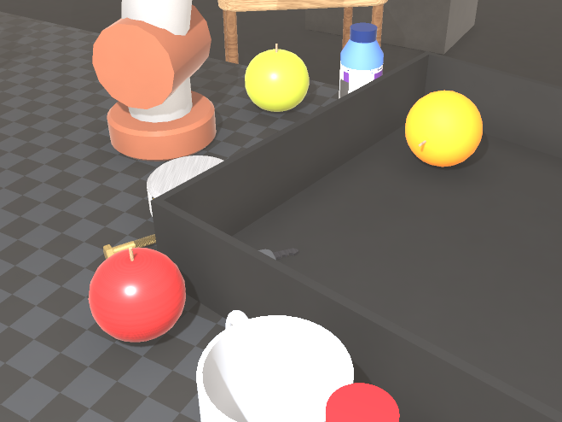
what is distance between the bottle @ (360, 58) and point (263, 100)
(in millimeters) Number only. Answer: 118
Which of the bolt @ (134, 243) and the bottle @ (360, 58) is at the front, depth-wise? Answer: bolt
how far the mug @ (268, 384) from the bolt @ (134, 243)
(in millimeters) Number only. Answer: 213
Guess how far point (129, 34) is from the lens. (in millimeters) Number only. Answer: 642
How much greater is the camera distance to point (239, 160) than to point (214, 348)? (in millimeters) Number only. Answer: 193
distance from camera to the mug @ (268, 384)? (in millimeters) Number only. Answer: 415
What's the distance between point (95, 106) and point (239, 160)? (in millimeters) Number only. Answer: 333
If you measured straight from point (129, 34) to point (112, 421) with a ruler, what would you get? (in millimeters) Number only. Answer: 367
